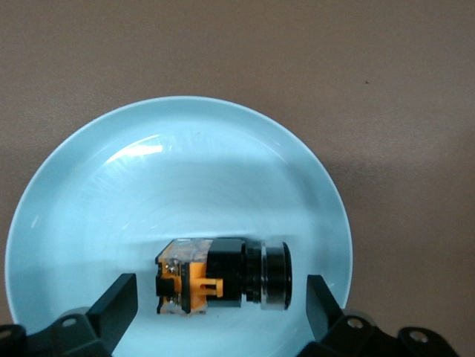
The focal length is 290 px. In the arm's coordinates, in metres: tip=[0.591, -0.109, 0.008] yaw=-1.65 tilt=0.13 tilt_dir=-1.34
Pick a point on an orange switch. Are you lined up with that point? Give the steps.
Orange switch: at (223, 274)
Going straight down, the gripper lands at: (221, 290)
Gap right in the picture ≈ 0.000 m
Gap up in the picture ≈ 0.018 m
Picture right, in the arm's axes = (cos(yaw), sin(yaw)) = (cos(-1.65), sin(-1.65)) = (-0.079, -0.997)
Picture up, in the arm's axes = (-sin(yaw), cos(yaw)) = (0.997, -0.079)
Move = gap right × picture right + gap up × picture up = 0.000 × (-0.079, -0.997) + 0.018 × (0.997, -0.079) = (0.018, -0.001) m
Target = tip + move = (0.591, -0.109) + (0.018, -0.001) = (0.609, -0.110) m
Distance to move = √(0.018² + (-0.001)²) = 0.018 m
Lined up (within 0.02 m)? 0.018 < 0.02, so yes
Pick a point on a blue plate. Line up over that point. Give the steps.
Blue plate: at (177, 170)
Going straight down, the gripper lands at: (221, 290)
Gap right in the picture ≈ -0.023 m
Gap up in the picture ≈ 0.068 m
Picture right, in the arm's axes = (cos(yaw), sin(yaw)) = (cos(-1.65), sin(-1.65)) = (-0.079, -0.997)
Picture up, in the arm's axes = (-sin(yaw), cos(yaw)) = (0.997, -0.079)
Move = gap right × picture right + gap up × picture up = -0.023 × (-0.079, -0.997) + 0.068 × (0.997, -0.079) = (0.070, 0.018) m
Target = tip + move = (0.591, -0.109) + (0.070, 0.018) = (0.661, -0.091) m
Distance to move = √(0.070² + 0.018²) = 0.072 m
Lined up to begin with (within 0.02 m)? 0.072 ≥ 0.02, so no
